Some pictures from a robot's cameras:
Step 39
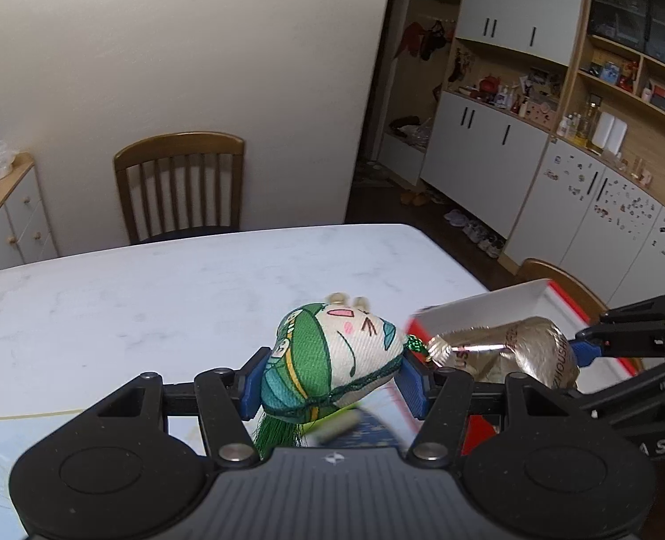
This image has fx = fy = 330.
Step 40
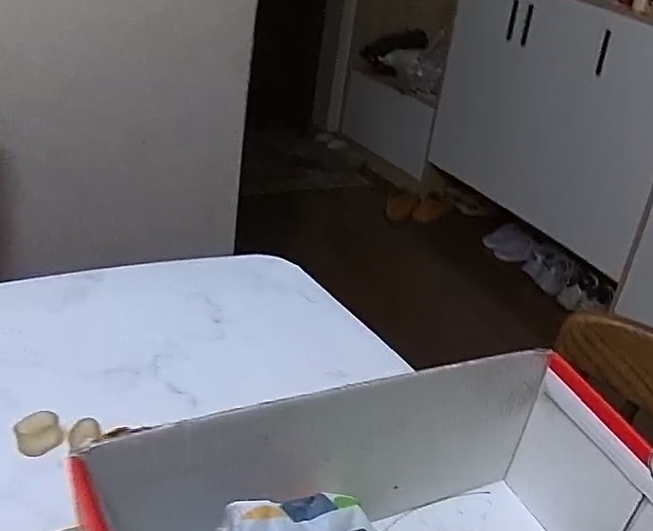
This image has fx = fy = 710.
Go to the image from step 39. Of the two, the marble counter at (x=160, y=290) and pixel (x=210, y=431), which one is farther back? The marble counter at (x=160, y=290) lies farther out.
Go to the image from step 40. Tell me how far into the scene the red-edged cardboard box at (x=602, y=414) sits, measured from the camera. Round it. About 37 centimetres.
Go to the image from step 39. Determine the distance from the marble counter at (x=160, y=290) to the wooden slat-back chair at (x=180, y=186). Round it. Close to 77 centimetres.
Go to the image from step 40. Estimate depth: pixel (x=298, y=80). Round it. I'd estimate 324 centimetres.
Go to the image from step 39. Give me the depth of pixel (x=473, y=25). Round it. 178 centimetres or so.
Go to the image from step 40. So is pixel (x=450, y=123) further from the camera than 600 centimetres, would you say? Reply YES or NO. NO.
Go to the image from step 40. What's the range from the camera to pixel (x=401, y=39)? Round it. It's about 304 centimetres away.
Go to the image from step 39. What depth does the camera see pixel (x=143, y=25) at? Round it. Approximately 70 centimetres.
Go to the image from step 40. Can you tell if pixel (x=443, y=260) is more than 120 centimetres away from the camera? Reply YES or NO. YES.
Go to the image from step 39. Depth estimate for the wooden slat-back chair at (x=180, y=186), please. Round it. It's 107 centimetres away.
